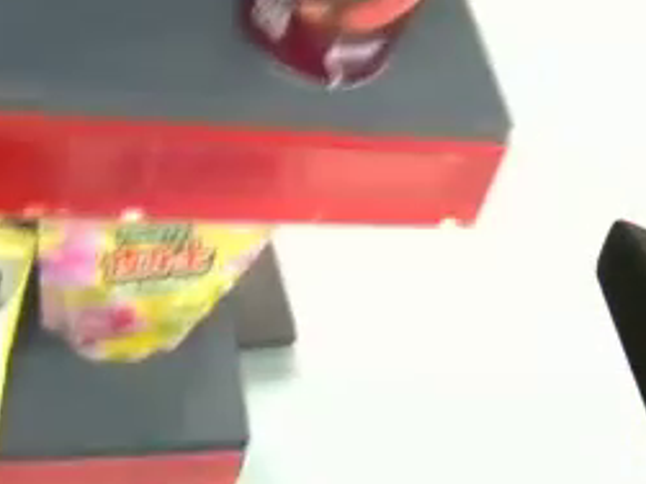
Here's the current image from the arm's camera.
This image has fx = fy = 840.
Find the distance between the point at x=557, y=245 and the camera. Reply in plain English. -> The distance from the camera to the point at x=557, y=245 is 5.0 ft.
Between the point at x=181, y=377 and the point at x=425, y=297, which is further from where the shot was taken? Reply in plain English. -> Depth comparison of the point at x=425, y=297 and the point at x=181, y=377: the farther is the point at x=425, y=297.
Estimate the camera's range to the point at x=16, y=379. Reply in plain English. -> Looking through the camera, the point at x=16, y=379 is about 2.1 ft away.
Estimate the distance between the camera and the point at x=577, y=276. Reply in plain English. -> The point at x=577, y=276 has a depth from the camera of 4.9 ft.
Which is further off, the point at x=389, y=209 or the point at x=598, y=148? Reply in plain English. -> Of the point at x=389, y=209 and the point at x=598, y=148, the one sitting further away is the point at x=598, y=148.
